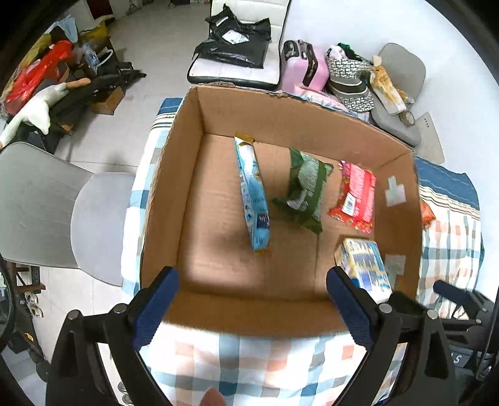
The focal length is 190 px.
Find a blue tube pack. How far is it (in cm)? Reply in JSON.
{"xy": [252, 194], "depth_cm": 25.1}
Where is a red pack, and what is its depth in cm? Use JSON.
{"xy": [356, 196], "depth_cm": 26.9}
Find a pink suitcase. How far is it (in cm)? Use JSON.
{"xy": [302, 67], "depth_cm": 71.1}
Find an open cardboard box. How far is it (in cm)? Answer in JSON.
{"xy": [193, 131], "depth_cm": 23.2}
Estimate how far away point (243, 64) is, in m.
0.699
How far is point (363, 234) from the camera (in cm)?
29.0
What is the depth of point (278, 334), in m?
0.147
